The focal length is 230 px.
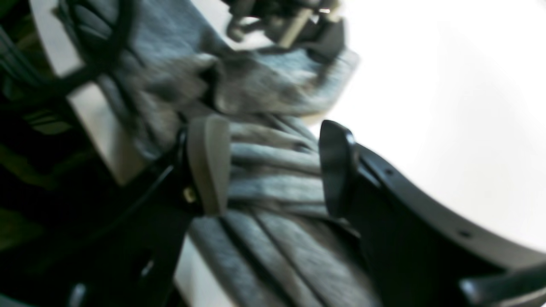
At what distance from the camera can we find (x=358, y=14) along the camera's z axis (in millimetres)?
275

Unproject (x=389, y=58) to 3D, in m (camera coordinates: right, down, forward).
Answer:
(0.120, -0.099, 0.243)

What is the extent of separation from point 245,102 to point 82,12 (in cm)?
19.1

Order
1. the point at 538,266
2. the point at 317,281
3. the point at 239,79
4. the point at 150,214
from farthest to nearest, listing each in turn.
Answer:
the point at 239,79 → the point at 317,281 → the point at 150,214 → the point at 538,266

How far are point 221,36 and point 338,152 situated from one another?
218 mm

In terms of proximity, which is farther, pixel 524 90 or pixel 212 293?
pixel 524 90

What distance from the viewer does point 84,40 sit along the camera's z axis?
220mm

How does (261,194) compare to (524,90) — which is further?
(524,90)

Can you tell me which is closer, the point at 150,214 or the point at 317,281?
the point at 150,214

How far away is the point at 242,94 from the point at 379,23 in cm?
19.5

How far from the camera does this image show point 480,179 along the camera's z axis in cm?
18.3

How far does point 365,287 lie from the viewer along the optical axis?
141 mm

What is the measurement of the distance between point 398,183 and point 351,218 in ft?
0.081

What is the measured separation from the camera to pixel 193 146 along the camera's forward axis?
8.0 centimetres

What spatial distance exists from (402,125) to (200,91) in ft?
0.564

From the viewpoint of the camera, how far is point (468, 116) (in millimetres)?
211

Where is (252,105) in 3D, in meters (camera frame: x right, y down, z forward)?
(-0.018, -0.040, 0.194)

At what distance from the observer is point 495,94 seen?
0.225 metres

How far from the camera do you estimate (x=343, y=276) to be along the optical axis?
14.2cm

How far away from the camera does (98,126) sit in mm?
193

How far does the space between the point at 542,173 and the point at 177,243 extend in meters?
0.275

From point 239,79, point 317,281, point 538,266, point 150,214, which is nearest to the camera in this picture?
point 538,266

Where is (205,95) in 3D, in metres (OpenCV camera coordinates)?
(-0.053, -0.045, 0.182)
